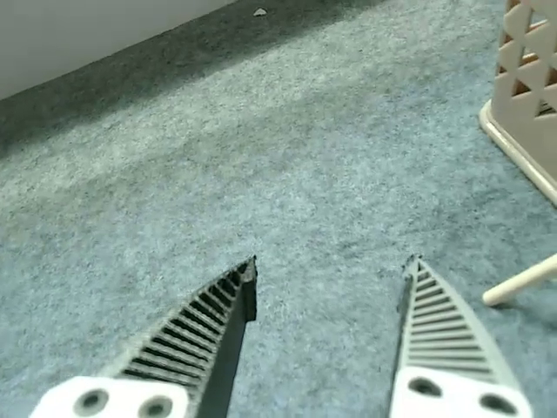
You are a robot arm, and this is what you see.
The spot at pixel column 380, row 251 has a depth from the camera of 17.4 cm.
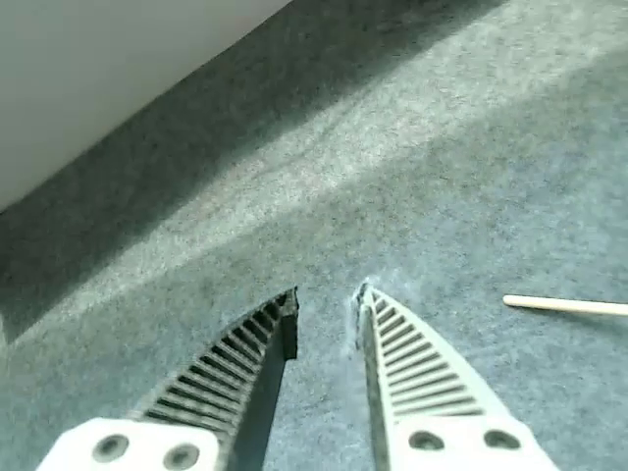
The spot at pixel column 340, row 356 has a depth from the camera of 27.4 cm.
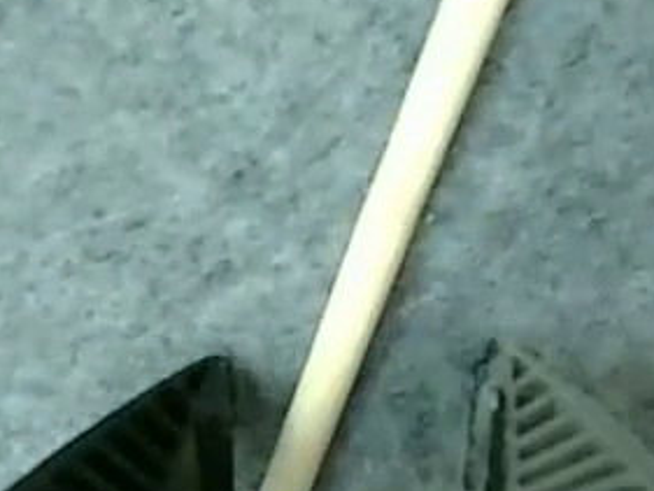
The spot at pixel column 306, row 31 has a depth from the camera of 9.7 cm.
